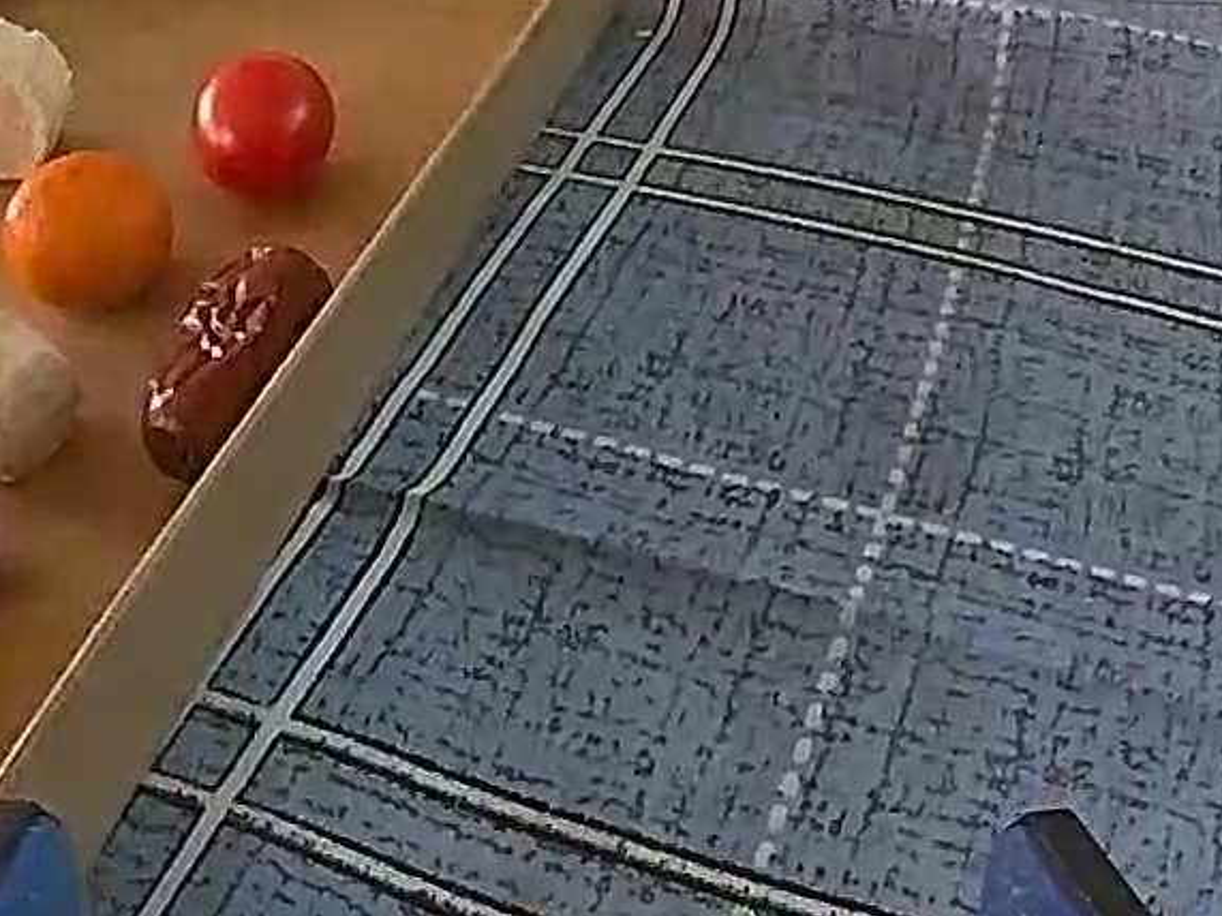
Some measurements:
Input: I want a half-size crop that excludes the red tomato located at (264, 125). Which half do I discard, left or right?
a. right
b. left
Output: b.
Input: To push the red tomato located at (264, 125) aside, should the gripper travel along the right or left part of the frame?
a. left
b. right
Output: a.
